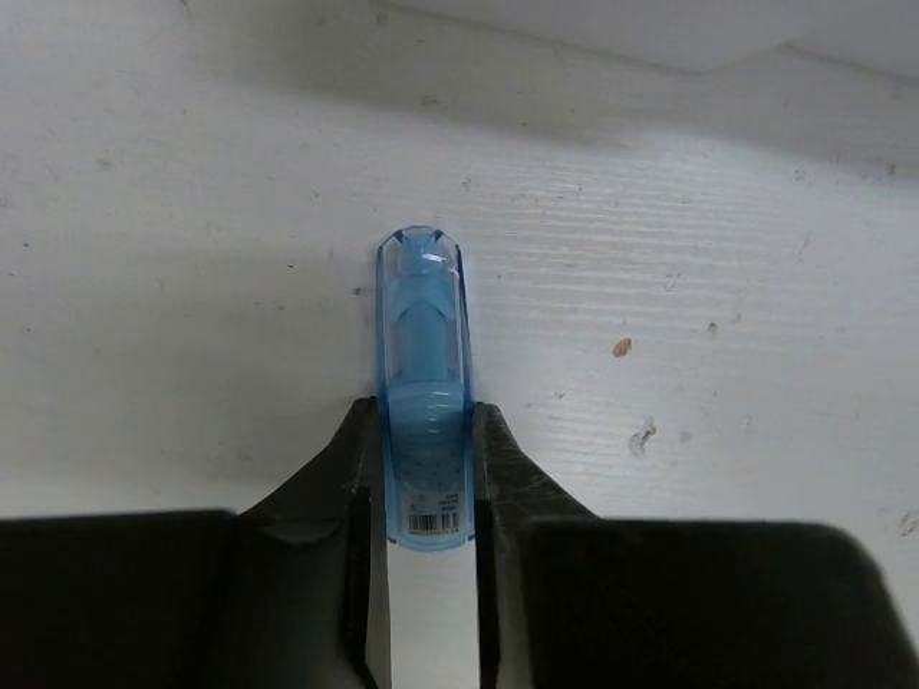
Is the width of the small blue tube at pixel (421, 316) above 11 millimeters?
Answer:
Yep.
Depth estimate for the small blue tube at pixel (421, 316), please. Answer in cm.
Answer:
13.1 centimeters.
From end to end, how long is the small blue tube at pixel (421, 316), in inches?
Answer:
3.2 inches.
